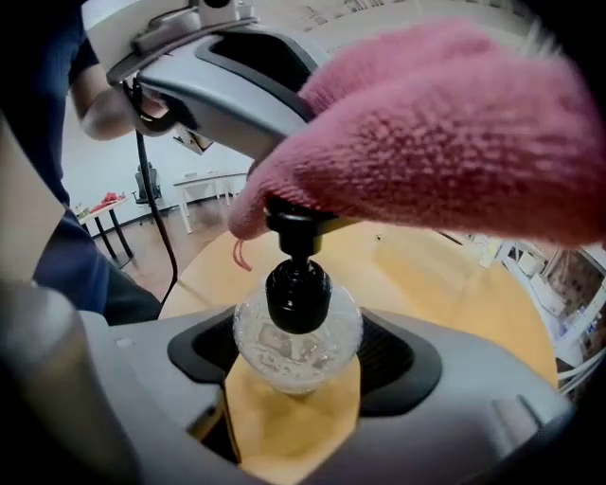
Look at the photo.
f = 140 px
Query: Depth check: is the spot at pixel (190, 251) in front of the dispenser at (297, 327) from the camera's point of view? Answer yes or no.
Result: No
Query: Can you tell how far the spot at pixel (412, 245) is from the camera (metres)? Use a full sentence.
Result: The estimated depth of the spot at pixel (412, 245) from the camera is 0.272 m.
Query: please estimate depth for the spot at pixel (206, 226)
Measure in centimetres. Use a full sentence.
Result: From the lens, the spot at pixel (206, 226) is about 223.7 cm away.
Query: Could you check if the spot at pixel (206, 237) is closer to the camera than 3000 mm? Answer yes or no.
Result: Yes
